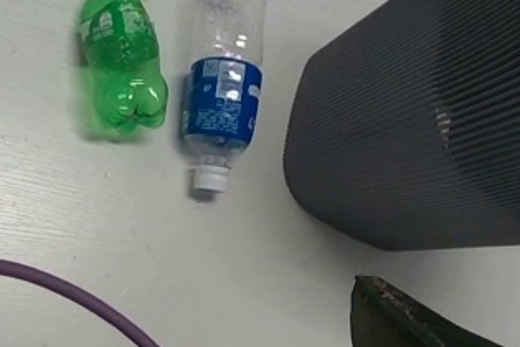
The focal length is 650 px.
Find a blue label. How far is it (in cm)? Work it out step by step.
Location: (223, 91)
Edges: (215, 136), (229, 58)
Size in the image = √((229 − 215)² + (136 − 58)²) = 79 px
True size ≈ 6.9 cm
Distance = focal length × true size / size in the image = 650 × 6.9 / 79 = 56.8 cm
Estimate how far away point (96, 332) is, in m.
0.52
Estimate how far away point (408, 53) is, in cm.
51.6
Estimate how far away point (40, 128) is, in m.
0.53
